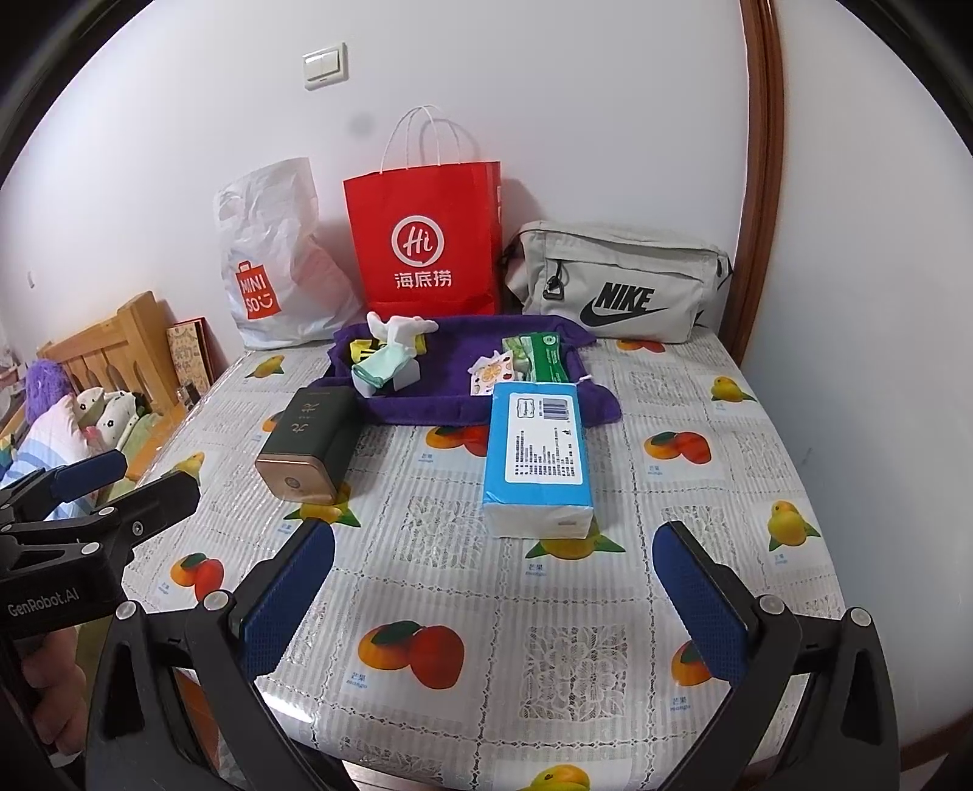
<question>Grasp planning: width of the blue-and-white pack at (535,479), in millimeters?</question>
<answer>roughly 86 mm</answer>
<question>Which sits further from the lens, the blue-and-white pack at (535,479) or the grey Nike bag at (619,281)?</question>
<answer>the grey Nike bag</answer>
